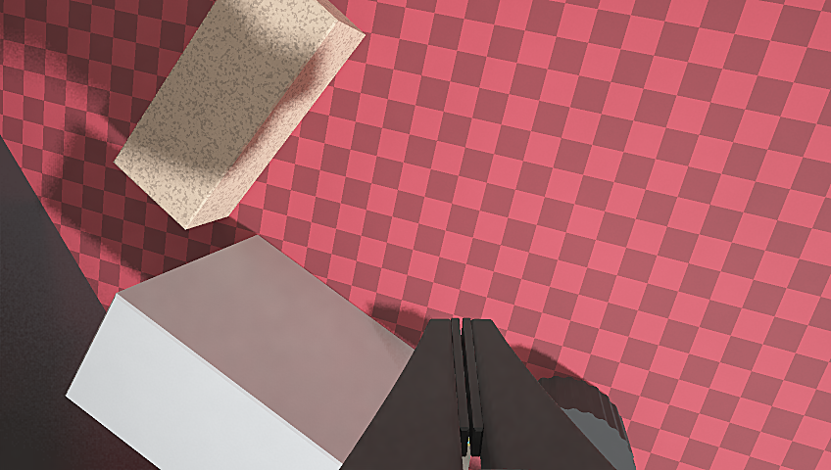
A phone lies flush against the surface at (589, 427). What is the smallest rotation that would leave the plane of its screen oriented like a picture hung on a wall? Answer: 90°
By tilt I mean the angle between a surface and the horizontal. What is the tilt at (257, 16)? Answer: 0°
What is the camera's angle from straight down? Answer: 17°
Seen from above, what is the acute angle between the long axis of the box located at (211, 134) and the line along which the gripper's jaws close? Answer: 49°
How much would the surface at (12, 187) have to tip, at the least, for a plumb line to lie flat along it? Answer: 0°
